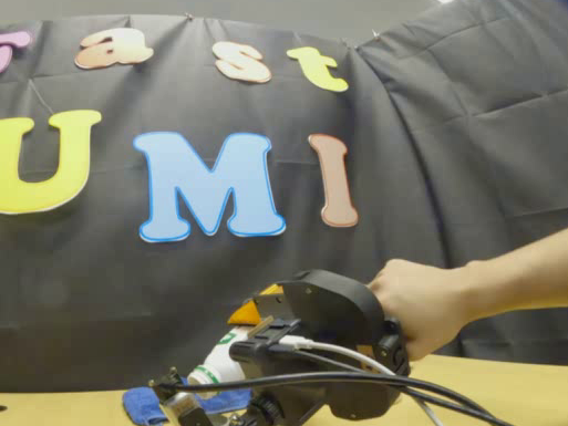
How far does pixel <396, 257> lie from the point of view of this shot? 106.3 cm
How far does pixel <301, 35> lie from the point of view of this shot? 132.7 cm
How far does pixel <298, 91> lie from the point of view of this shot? 115.3 cm
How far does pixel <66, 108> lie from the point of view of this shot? 79.9 cm
